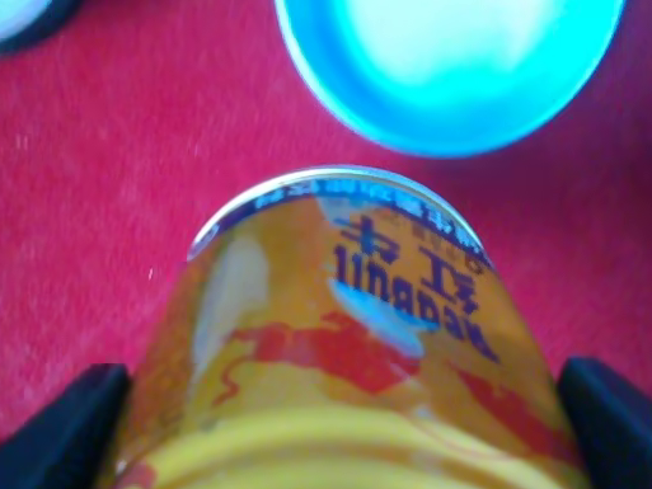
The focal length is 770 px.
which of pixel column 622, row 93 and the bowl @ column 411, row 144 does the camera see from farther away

pixel column 622, row 93

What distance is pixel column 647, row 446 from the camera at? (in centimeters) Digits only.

9.3

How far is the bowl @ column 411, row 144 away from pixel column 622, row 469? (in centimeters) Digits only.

17.7

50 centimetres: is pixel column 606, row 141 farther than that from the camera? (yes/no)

no

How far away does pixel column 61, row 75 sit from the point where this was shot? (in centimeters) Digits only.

29.5

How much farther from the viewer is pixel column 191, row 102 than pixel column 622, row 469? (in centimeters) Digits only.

20.4

